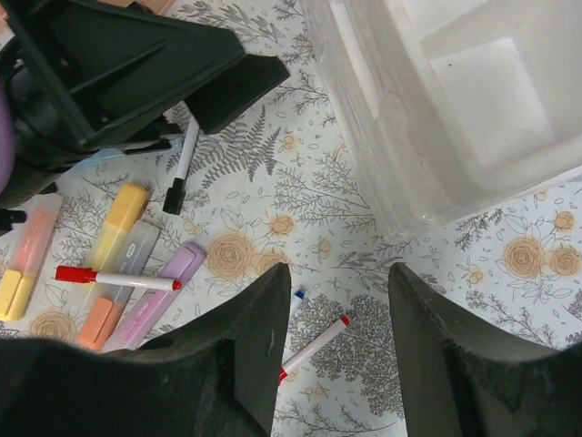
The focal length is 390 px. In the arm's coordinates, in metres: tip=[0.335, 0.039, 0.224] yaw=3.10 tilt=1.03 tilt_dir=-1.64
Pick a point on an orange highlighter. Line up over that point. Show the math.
Orange highlighter: at (17, 282)
Spot straight below the gripper: (333, 279)
Offset right in the picture ≈ -0.275 m
Offset up in the picture ≈ -0.002 m
Picture right, in the arm's axes = (cos(yaw), sin(yaw)) = (cos(3.10), sin(3.10)) = (-0.999, 0.042)
Picture up, in the arm's axes = (-sin(yaw), cos(yaw)) = (-0.042, -0.999)
Move = offset right × picture right + offset up × picture up = -0.275 × (-0.999, 0.042) + (-0.002) × (-0.042, -0.999) = (0.275, -0.010) m
New position = tip + move = (0.335, 0.039) + (0.275, -0.010) = (0.610, 0.029) m
Length of the move = √(0.275² + (-0.010)²) = 0.275 m
Lined up before moving (within 0.02 m)? 0.275 ≥ 0.02, so no
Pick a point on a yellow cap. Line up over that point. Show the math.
Yellow cap: at (132, 195)
Spot straight below the gripper: (333, 279)
Offset right in the picture ≈ -0.181 m
Offset up in the picture ≈ 0.076 m
Picture right, in the arm's axes = (cos(yaw), sin(yaw)) = (cos(3.10), sin(3.10)) = (-0.999, 0.042)
Picture up, in the arm's axes = (-sin(yaw), cos(yaw)) = (-0.042, -0.999)
Move = offset right × picture right + offset up × picture up = -0.181 × (-0.999, 0.042) + 0.076 × (-0.042, -0.999) = (0.178, -0.084) m
New position = tip + move = (0.335, 0.039) + (0.178, -0.084) = (0.513, -0.045) m
Length of the move = √(0.178² + (-0.084)²) = 0.197 m
Lined up before moving (within 0.02 m)? 0.197 ≥ 0.02, so no
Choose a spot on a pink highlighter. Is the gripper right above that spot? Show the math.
Pink highlighter: at (180, 269)
Spot straight below the gripper: (333, 279)
Offset right in the picture ≈ -0.135 m
Offset up in the picture ≈ 0.009 m
Picture right, in the arm's axes = (cos(yaw), sin(yaw)) = (cos(3.10), sin(3.10)) = (-0.999, 0.042)
Picture up, in the arm's axes = (-sin(yaw), cos(yaw)) = (-0.042, -0.999)
Move = offset right × picture right + offset up × picture up = -0.135 × (-0.999, 0.042) + 0.009 × (-0.042, -0.999) = (0.134, -0.015) m
New position = tip + move = (0.335, 0.039) + (0.134, -0.015) = (0.469, 0.024) m
Length of the move = √(0.134² + (-0.015)²) = 0.135 m
Lined up (within 0.02 m)? 0.135 ≥ 0.02, so no
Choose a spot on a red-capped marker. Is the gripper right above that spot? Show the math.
Red-capped marker: at (81, 275)
Spot straight below the gripper: (333, 279)
Offset right in the picture ≈ -0.215 m
Offset up in the picture ≈ 0.004 m
Picture right, in the arm's axes = (cos(yaw), sin(yaw)) = (cos(3.10), sin(3.10)) = (-0.999, 0.042)
Picture up, in the arm's axes = (-sin(yaw), cos(yaw)) = (-0.042, -0.999)
Move = offset right × picture right + offset up × picture up = -0.215 × (-0.999, 0.042) + 0.004 × (-0.042, -0.999) = (0.215, -0.013) m
New position = tip + move = (0.335, 0.039) + (0.215, -0.013) = (0.550, 0.026) m
Length of the move = √(0.215² + (-0.013)²) = 0.215 m
Lined up (within 0.02 m)? 0.215 ≥ 0.02, so no
